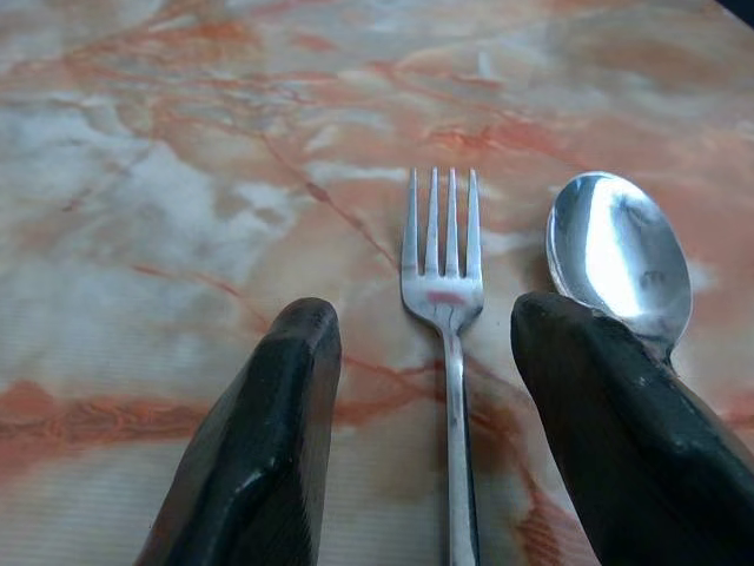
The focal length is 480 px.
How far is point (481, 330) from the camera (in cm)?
13.0
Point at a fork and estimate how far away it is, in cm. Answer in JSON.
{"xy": [447, 277], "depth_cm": 14.0}
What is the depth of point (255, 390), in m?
0.066
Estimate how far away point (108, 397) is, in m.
0.116
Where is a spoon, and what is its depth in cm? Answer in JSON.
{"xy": [619, 252], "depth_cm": 13.4}
